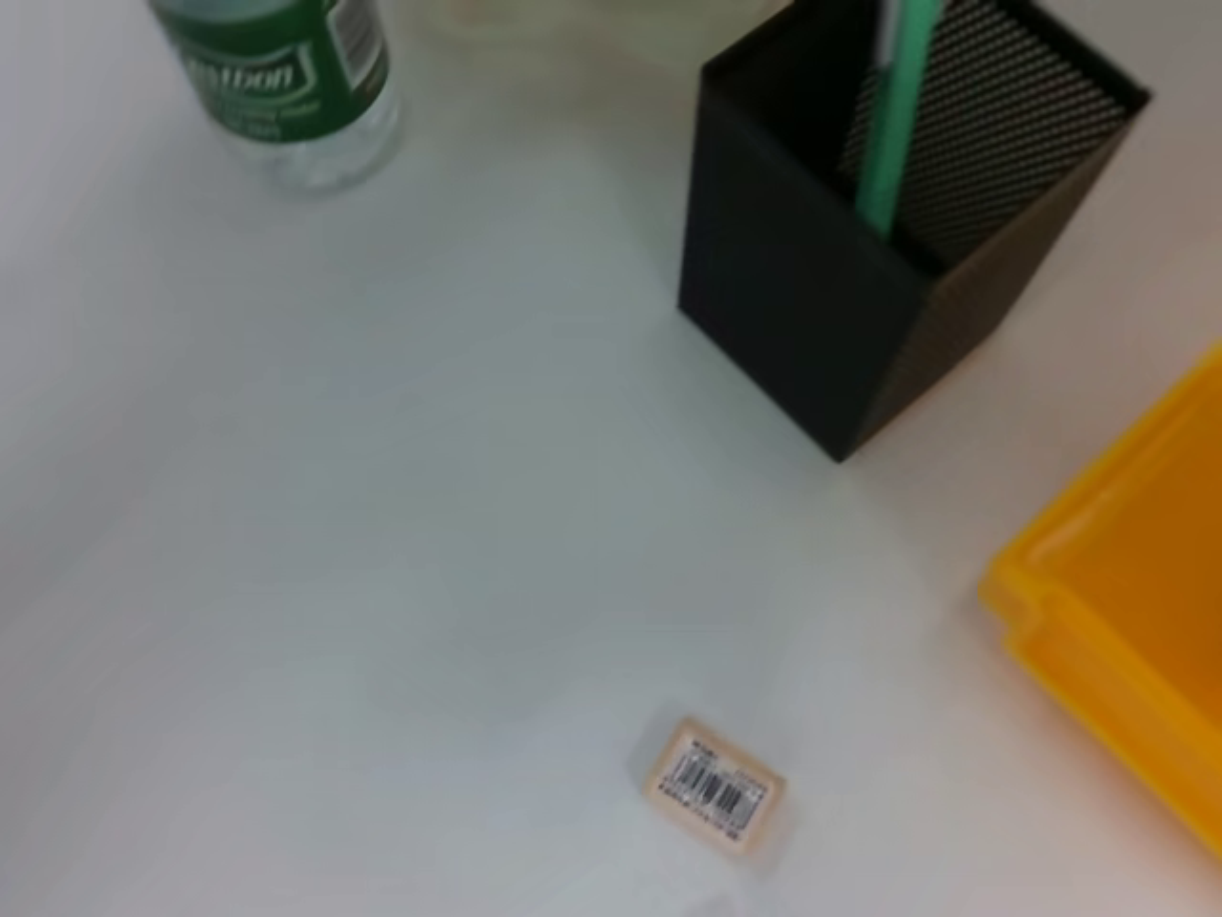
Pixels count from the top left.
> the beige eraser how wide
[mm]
31 millimetres
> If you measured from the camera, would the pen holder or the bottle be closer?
the pen holder
